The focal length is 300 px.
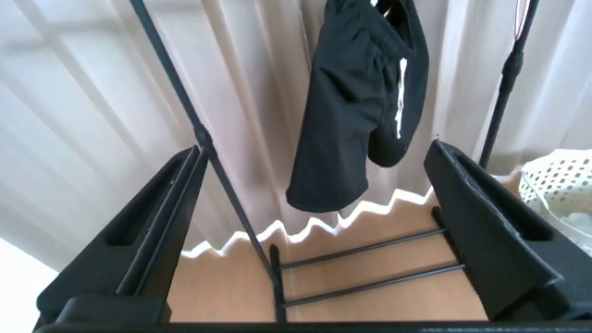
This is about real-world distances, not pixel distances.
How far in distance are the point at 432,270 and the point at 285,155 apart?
73.9 centimetres

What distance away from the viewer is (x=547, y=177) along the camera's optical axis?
3.787 feet

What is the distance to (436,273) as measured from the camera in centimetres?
118.6

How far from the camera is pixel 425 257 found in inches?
49.09

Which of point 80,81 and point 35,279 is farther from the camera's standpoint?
point 35,279

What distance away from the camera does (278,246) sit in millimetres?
1437

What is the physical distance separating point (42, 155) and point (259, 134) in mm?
719

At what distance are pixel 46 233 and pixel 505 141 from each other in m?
1.939

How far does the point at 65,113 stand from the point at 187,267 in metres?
0.880

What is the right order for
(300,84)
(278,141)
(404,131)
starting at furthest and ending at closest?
(278,141) > (300,84) > (404,131)

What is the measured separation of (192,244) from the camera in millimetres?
1467

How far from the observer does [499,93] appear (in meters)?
0.750

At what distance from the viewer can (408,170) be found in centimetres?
132.7

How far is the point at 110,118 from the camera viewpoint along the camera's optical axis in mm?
948

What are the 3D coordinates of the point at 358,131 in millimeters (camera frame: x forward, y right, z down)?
(622, 135, -66)

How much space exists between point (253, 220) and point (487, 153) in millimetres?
944

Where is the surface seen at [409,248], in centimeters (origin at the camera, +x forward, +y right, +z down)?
(128.9, 49.7, 35.8)

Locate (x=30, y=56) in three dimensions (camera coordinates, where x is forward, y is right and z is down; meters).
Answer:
(0.801, -0.687, -0.281)

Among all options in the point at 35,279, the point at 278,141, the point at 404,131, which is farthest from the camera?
the point at 35,279

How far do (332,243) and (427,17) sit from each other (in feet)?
3.139

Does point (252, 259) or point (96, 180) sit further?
point (252, 259)

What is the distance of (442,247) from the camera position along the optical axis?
126.1 centimetres
